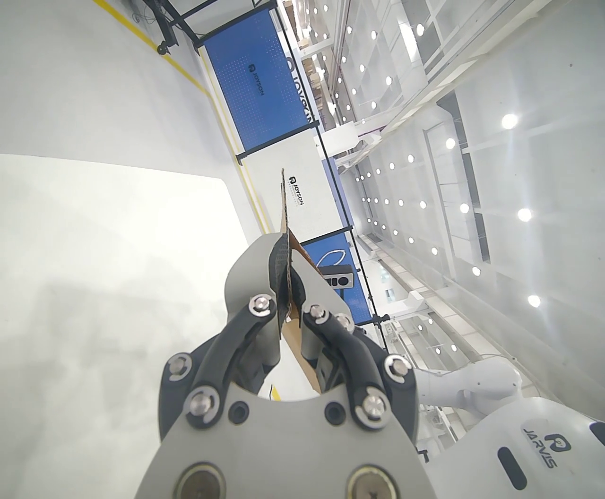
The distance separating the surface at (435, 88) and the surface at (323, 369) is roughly 5.25 metres.
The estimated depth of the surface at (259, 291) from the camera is 0.10 metres.
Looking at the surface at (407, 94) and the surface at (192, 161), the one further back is the surface at (407, 94).
